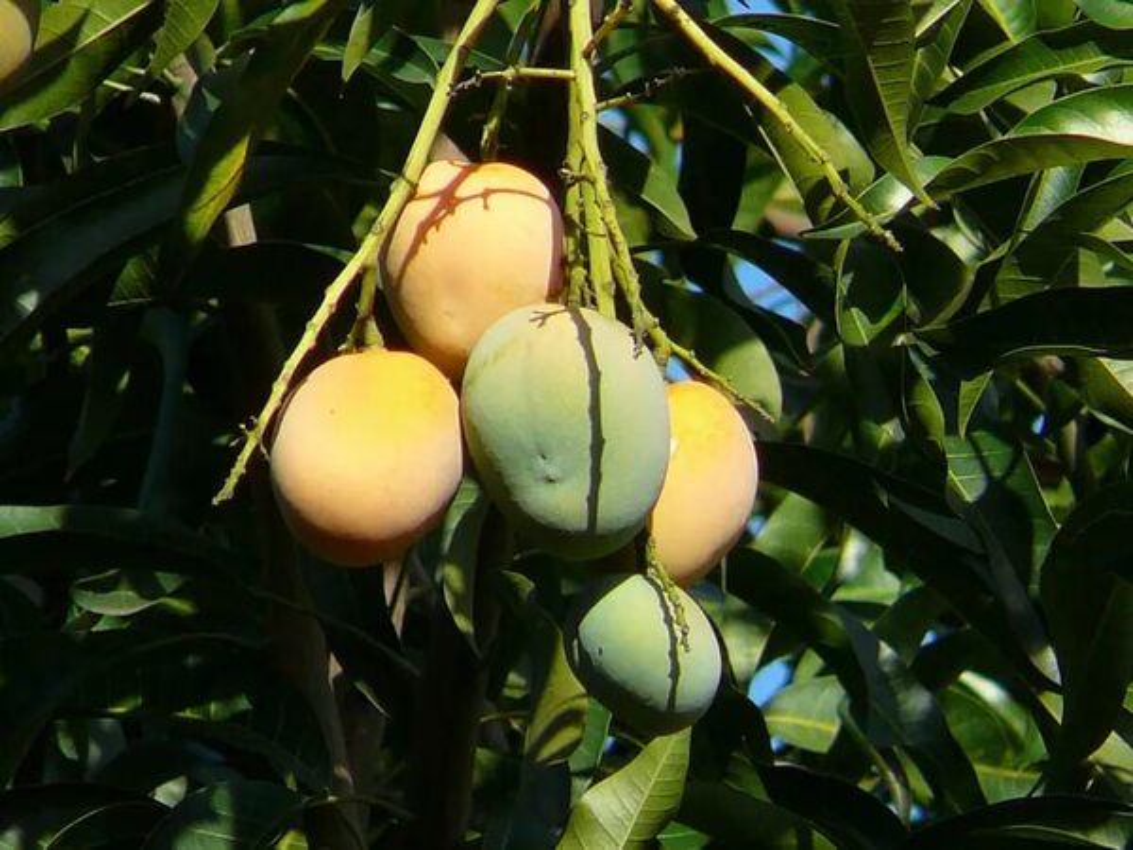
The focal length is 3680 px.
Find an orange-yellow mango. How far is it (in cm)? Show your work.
Position in the image: (471, 255)
Edges: (414, 348), (524, 170)
Size in the image = sqrt((524 - 414)**2 + (348 - 170)**2) = 209 px
True size ~ 8.4 cm
Depth = focal length * true size / size in the image = 3680 * 8.4 / 209 = 147.9 cm
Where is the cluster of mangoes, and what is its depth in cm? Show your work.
Position in the image: (525, 439)
Edges: (384, 252), (718, 677)
Size in the image = sqrt((718 - 384)**2 + (677 - 252)**2) = 541 px
True size ~ 21.4 cm
Depth = focal length * true size / size in the image = 3680 * 21.4 / 541 = 145.6 cm
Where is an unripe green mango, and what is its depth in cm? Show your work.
Position in the image: (567, 427)
Edges: (531, 306), (603, 554)
Size in the image = sqrt((603 - 531)**2 + (554 - 306)**2) = 258 px
True size ~ 9.9 cm
Depth = focal length * true size / size in the image = 3680 * 9.9 / 258 = 141.2 cm
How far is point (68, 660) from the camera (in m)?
1.915
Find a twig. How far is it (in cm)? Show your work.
Position in the image: (512, 76)
Edges: (454, 85), (573, 72)
Size in the image = sqrt((573 - 454)**2 + (85 - 72)**2) = 120 px
True size ~ 5.0 cm
Depth = focal length * true size / size in the image = 3680 * 5.0 / 120 = 153.3 cm
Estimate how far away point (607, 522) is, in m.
1.407
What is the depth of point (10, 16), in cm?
153.3
